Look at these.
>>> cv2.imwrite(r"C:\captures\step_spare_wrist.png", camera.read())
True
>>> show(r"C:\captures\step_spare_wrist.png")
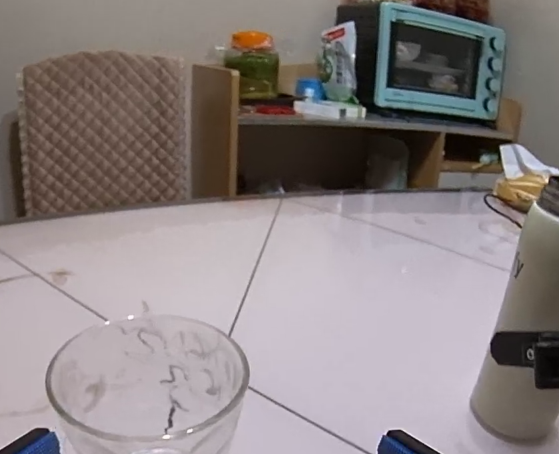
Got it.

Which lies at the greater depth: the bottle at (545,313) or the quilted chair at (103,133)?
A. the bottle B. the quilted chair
B
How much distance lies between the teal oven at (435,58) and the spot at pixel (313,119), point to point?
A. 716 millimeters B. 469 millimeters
B
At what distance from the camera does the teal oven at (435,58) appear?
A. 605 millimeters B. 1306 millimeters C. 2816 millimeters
B
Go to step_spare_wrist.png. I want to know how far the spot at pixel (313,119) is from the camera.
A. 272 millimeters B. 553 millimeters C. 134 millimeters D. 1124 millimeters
D
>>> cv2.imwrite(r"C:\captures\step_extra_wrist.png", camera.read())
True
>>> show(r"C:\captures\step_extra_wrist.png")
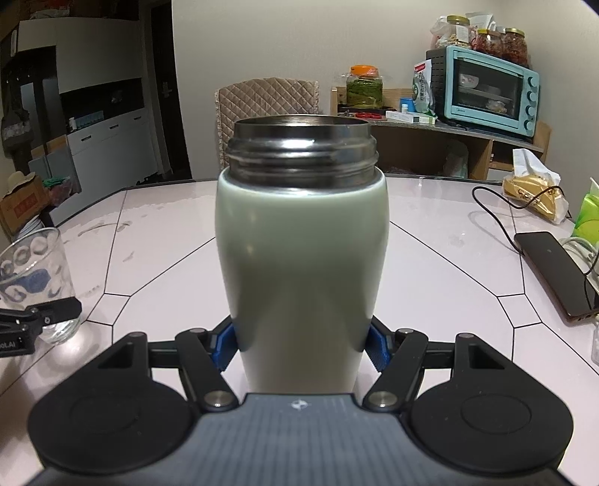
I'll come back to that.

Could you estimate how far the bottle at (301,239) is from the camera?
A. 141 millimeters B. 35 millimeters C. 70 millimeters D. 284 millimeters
C
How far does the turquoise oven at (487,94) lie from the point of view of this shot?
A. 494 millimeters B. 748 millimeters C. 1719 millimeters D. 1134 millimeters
B
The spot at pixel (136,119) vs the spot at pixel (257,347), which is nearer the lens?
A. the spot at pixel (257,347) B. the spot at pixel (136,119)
A
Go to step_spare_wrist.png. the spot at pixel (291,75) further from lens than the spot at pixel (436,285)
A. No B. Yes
B
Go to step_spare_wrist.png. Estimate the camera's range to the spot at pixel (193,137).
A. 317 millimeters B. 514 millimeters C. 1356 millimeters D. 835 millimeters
C
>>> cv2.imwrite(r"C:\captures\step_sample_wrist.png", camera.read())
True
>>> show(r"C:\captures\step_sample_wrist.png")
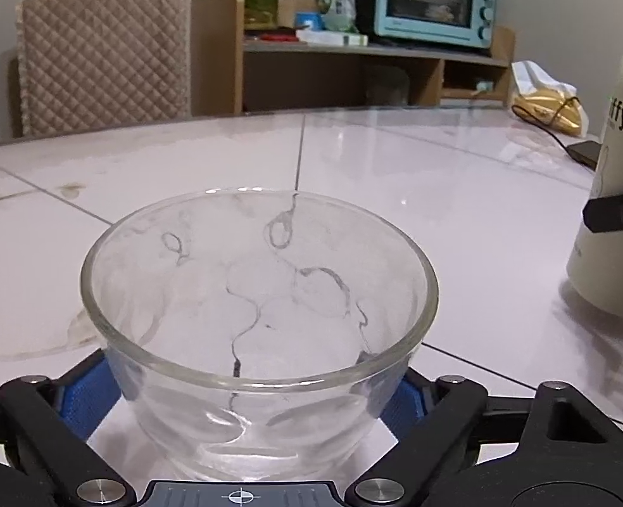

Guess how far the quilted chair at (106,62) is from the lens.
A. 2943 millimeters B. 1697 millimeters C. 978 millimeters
C
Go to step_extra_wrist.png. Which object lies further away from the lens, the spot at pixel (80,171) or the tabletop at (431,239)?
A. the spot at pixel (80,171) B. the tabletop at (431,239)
A
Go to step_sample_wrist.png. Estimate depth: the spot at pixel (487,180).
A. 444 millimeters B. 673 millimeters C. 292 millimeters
A
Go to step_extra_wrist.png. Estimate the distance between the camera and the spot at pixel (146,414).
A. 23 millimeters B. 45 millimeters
B
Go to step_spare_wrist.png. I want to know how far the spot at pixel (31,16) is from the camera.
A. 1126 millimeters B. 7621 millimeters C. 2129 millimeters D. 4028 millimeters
A
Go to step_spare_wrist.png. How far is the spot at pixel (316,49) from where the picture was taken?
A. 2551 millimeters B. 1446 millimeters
B
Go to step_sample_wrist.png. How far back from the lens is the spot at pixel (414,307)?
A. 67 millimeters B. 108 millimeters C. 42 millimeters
B
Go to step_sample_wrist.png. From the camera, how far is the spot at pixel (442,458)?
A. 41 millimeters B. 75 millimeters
B
